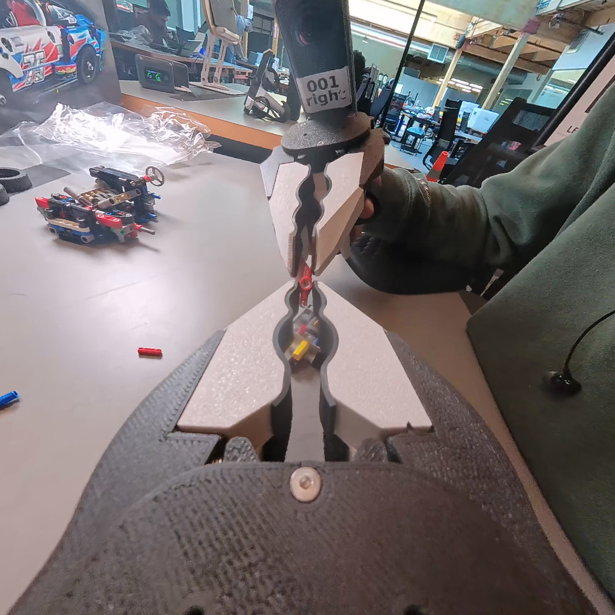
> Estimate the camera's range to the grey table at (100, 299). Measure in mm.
219 millimetres
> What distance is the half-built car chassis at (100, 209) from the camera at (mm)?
274 millimetres
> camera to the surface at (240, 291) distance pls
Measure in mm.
264 millimetres
